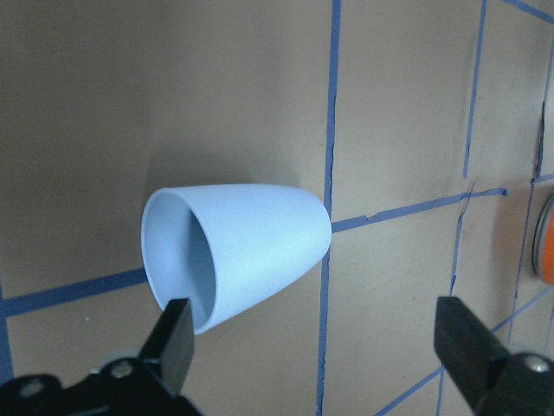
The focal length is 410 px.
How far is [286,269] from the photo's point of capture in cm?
23.4

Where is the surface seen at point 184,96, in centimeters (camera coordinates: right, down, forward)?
(-6.1, -6.8, 25.0)

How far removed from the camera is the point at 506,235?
24.48 inches

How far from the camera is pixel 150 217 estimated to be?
0.235m

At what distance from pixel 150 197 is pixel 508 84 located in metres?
0.497

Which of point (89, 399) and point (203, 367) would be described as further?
point (203, 367)

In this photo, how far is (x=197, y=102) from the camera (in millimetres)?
256

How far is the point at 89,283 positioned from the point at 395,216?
11.60 inches

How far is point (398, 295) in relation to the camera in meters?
0.450

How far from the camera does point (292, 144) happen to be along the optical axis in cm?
31.1

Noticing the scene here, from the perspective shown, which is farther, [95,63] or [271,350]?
[271,350]

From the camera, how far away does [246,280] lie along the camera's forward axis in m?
0.207

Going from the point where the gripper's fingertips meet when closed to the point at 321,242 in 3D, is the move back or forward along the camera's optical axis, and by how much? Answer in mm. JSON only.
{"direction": "forward", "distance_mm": 101}

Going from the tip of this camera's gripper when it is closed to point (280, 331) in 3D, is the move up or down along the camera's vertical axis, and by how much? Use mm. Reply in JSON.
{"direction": "down", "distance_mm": 66}

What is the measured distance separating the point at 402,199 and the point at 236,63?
234 millimetres

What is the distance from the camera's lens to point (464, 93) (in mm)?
462

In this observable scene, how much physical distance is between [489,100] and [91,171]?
18.63 inches

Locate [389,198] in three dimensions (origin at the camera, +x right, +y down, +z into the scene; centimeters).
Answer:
(10.6, -0.9, 40.7)

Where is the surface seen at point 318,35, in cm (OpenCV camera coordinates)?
(2.6, -13.1, 30.9)

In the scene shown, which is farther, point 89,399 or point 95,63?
point 95,63

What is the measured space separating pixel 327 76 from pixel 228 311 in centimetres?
20.4

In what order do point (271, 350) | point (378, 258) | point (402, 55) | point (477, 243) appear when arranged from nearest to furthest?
point (271, 350) → point (402, 55) → point (378, 258) → point (477, 243)

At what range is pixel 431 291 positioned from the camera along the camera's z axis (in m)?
0.499

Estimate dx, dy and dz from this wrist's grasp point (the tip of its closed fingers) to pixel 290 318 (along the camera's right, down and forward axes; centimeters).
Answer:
(-0.6, 5.7, 18.6)

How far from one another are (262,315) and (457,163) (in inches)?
12.06

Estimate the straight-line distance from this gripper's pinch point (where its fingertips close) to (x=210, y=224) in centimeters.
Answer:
6.7

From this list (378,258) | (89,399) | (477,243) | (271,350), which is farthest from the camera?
(477,243)
